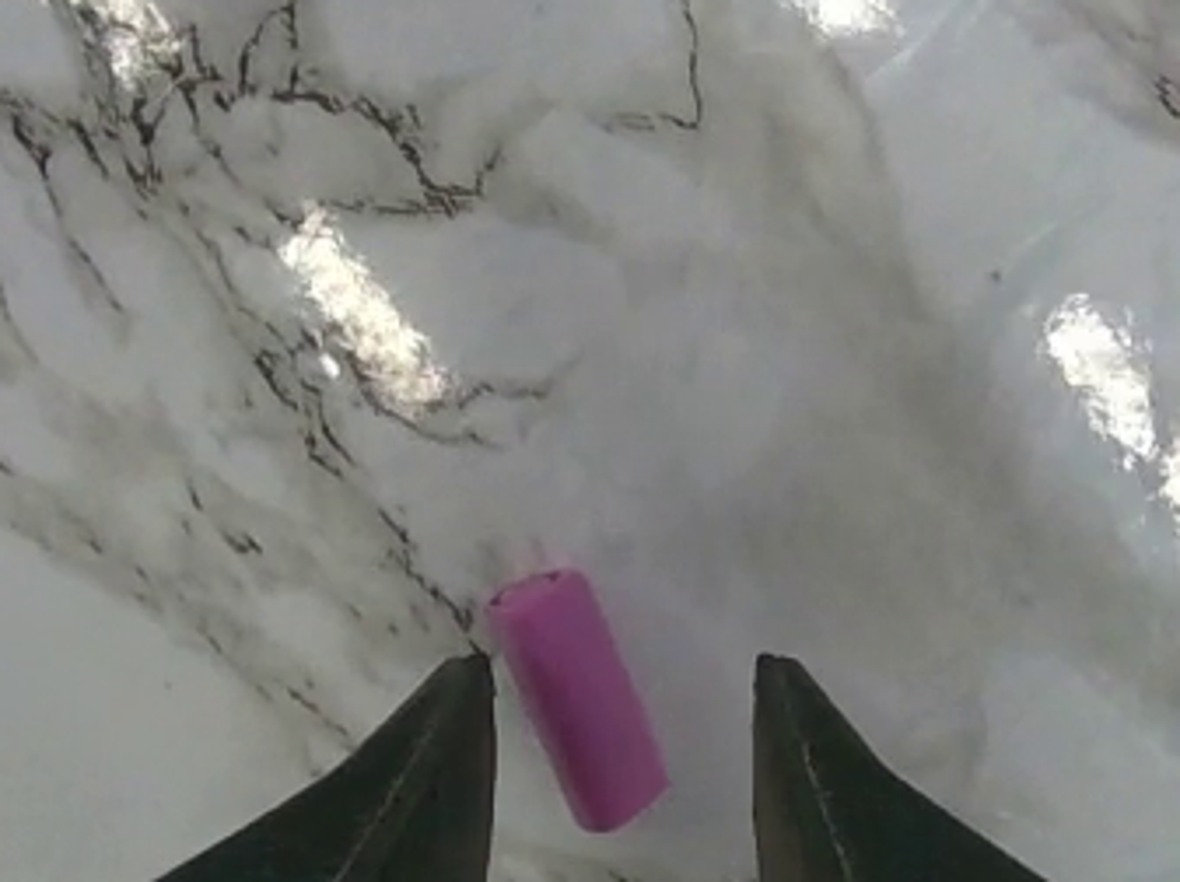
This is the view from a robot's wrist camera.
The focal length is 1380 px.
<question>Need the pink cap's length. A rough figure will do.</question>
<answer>The length of the pink cap is about 3 cm.</answer>
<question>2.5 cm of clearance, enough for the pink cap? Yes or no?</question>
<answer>Yes.</answer>
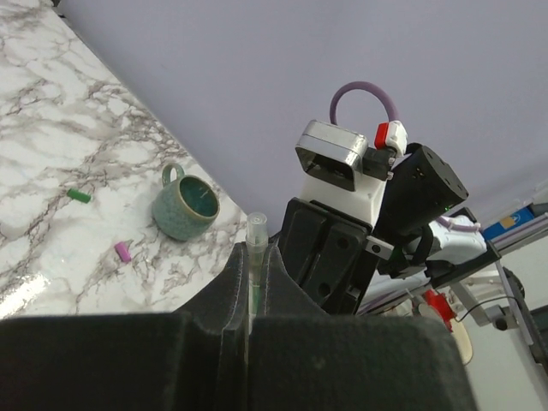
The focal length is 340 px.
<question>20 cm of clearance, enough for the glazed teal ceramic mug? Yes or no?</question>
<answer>Yes.</answer>
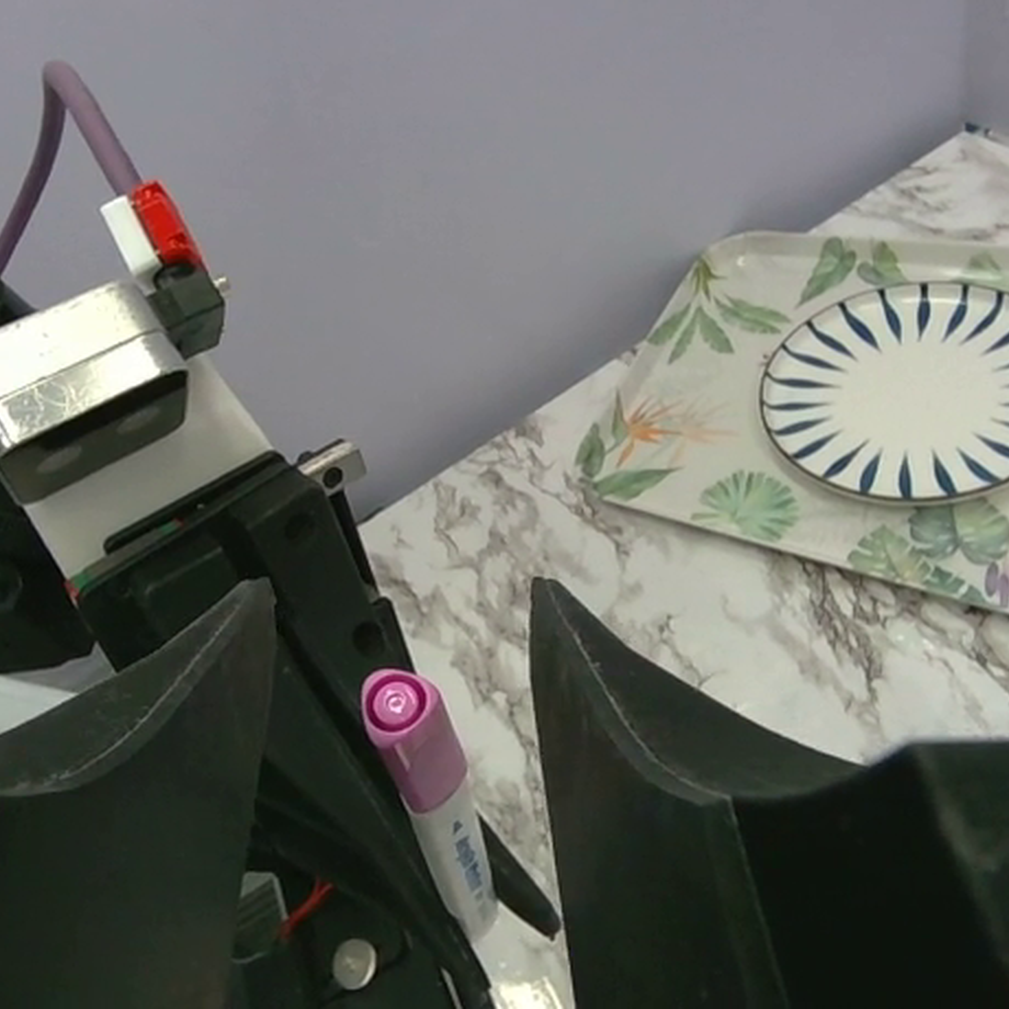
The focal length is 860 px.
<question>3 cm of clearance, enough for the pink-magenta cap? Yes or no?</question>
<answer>Yes.</answer>
